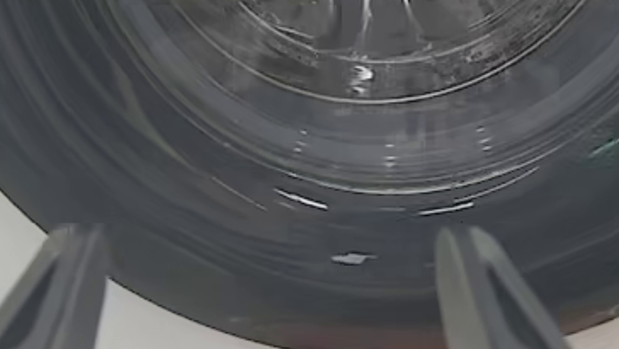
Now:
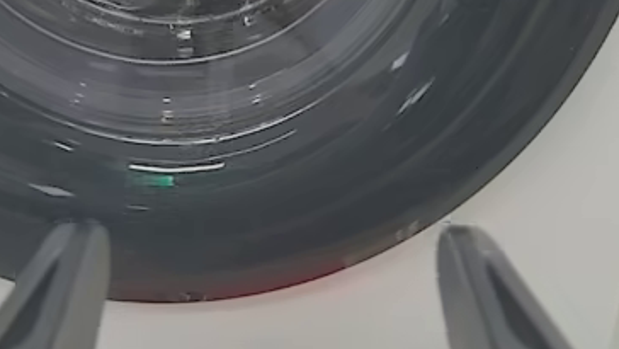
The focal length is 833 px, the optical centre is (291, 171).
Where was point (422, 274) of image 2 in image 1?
out of view
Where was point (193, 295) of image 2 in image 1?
out of view
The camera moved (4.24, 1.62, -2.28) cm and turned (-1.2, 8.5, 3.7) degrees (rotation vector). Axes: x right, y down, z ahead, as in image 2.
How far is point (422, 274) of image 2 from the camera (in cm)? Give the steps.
Same point in image 1: out of view, so can't triangulate
Depth by eye ≈ 53.8 cm
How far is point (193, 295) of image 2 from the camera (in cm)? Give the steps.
Same point in image 1: out of view, so can't triangulate
Depth by eye ≈ 48.0 cm
